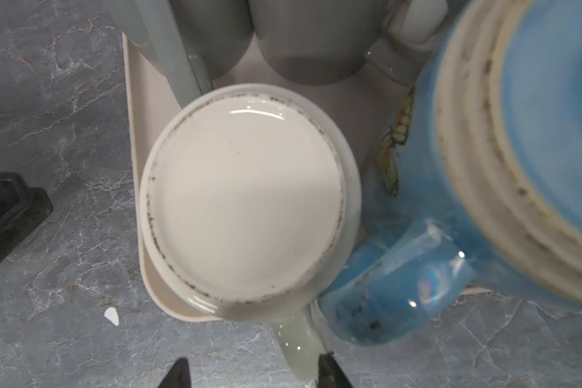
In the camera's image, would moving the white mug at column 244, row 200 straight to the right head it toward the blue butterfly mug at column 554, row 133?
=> yes
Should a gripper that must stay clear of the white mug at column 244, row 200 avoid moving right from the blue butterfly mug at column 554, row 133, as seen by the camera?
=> no
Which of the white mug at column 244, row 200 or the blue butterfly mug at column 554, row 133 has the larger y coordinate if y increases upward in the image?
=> the blue butterfly mug
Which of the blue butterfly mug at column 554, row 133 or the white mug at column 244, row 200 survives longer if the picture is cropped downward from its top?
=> the white mug
